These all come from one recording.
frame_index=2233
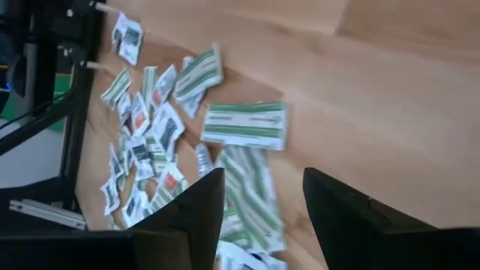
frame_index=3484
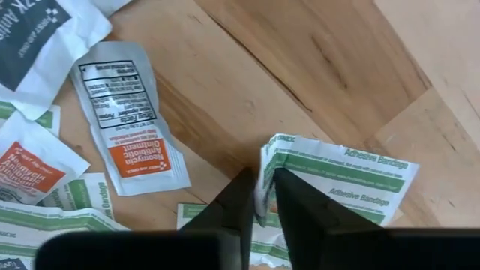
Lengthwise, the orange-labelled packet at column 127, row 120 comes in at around 4.6 cm.
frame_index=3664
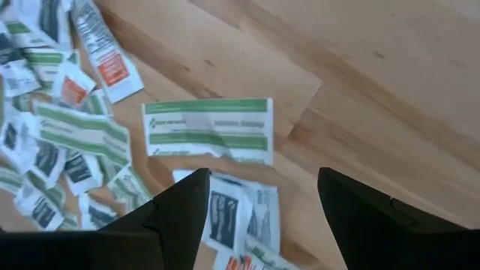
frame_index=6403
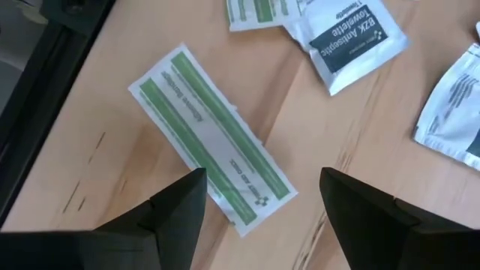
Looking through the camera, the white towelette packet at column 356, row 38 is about 12.0 cm away.
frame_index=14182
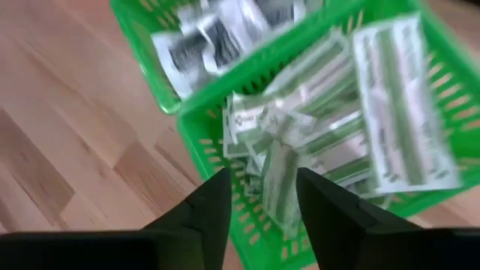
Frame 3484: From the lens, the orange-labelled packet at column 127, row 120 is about 6.7 cm away.
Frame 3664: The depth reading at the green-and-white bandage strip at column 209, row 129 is 14.2 cm.
